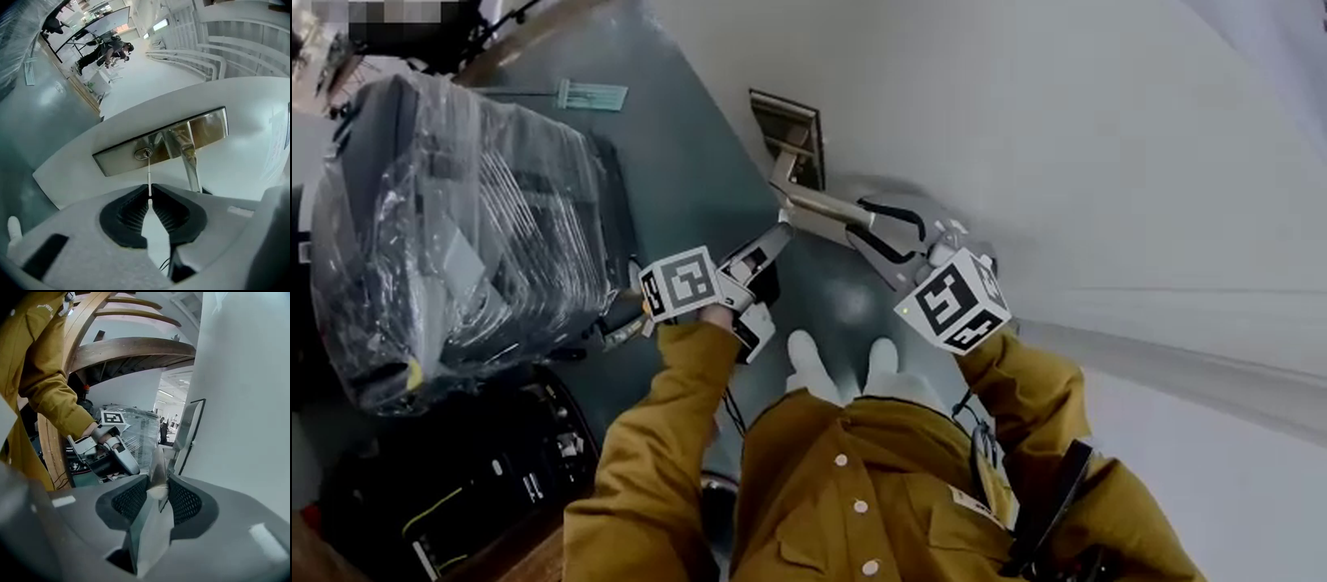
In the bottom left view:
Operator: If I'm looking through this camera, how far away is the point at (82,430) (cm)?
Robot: 20.4 cm
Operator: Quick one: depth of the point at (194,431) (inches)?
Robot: 5.8 in
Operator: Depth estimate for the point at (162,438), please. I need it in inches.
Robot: 93.6 in
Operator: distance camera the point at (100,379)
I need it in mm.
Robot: 1239 mm
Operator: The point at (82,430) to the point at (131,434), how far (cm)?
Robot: 69.0 cm
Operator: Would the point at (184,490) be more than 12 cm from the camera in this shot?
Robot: Nope
